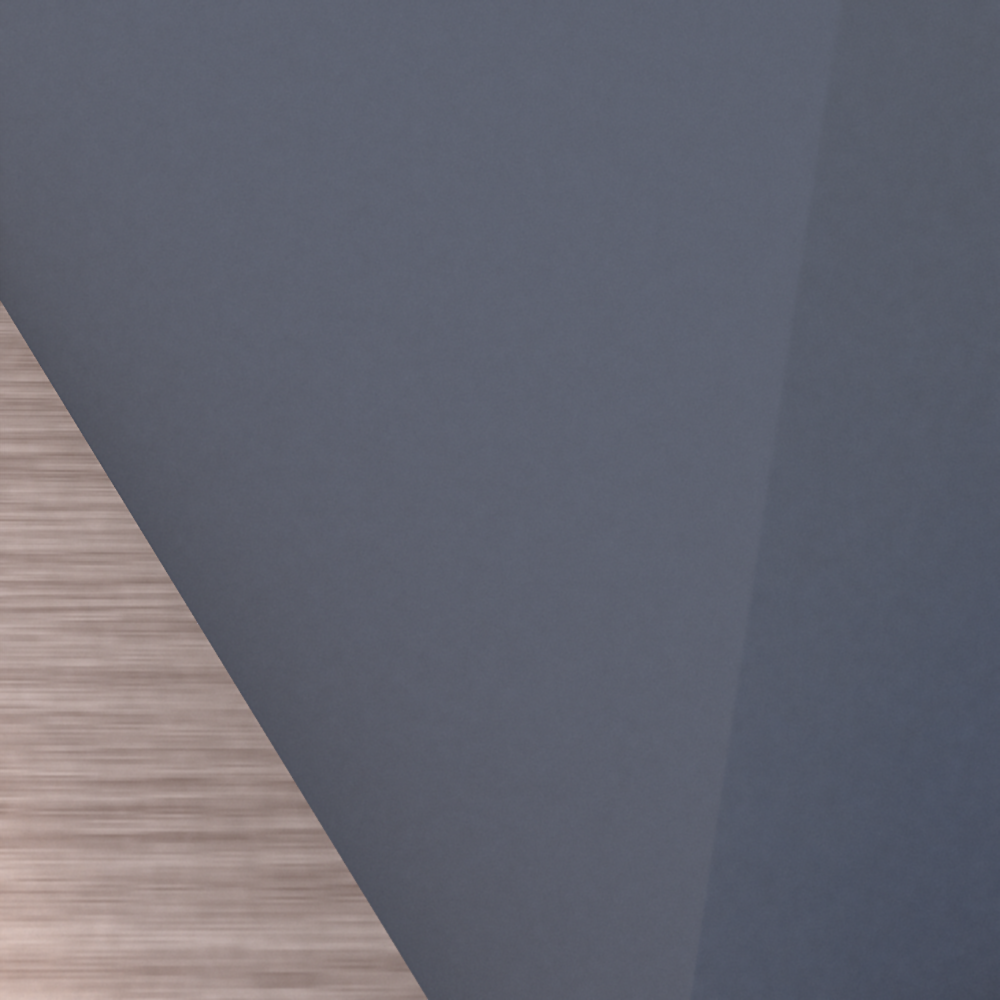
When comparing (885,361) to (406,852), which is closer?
(885,361)

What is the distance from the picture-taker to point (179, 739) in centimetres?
37.1

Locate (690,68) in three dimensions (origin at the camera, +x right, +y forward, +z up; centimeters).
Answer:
(1.6, 17.6, 3.6)

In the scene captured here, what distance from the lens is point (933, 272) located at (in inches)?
7.05

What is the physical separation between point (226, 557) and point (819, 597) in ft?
0.581

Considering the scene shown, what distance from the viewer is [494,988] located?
0.299m

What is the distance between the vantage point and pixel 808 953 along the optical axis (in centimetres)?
24.4

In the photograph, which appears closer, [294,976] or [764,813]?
[764,813]

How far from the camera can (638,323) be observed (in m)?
0.199

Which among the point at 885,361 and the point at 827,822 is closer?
the point at 885,361

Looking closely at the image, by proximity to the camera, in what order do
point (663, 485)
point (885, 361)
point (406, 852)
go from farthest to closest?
point (406, 852)
point (663, 485)
point (885, 361)

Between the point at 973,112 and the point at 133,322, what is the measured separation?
224 mm

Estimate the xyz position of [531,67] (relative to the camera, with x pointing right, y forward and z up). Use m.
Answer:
(0.003, 0.202, 0.042)

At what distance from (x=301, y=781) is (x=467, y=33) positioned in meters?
0.179

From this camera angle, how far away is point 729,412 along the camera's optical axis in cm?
18.8

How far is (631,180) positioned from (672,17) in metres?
0.019

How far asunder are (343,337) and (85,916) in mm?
122

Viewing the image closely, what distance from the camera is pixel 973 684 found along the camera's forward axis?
0.225m

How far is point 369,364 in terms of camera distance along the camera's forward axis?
26.8cm

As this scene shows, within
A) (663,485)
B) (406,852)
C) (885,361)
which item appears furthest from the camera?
(406,852)

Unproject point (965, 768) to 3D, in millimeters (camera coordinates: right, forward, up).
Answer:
(52, 236, -30)

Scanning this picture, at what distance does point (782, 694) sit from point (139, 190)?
17.2 cm

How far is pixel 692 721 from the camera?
0.703 ft
